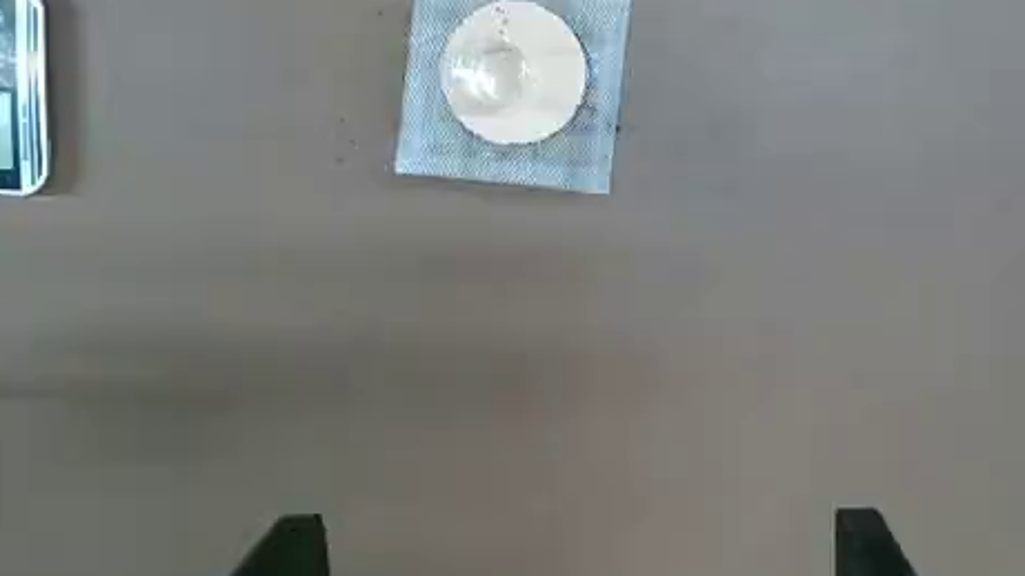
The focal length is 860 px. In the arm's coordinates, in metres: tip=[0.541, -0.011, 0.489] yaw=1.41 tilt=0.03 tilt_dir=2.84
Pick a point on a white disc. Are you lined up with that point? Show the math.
White disc: at (514, 74)
Where the gripper would land: (624, 233)
Offset right in the picture ≈ -0.060 m
Offset up in the picture ≈ 0.108 m
Picture right, in the arm's axes = (cos(yaw), sin(yaw)) = (cos(1.41), sin(1.41)) = (0.160, 0.987)
Picture up, in the arm's axes = (-sin(yaw), cos(yaw)) = (-0.987, 0.160)
Move = offset right × picture right + offset up × picture up = -0.060 × (0.160, 0.987) + 0.108 × (-0.987, 0.160) = (-0.116, -0.042) m
Target = tip + move = (0.541, -0.011) + (-0.116, -0.042) = (0.425, -0.053) m
Distance to move = √((-0.116)² + (-0.042)²) = 0.123 m
Lined up (within 0.02 m)? 0.123 ≥ 0.02, so no
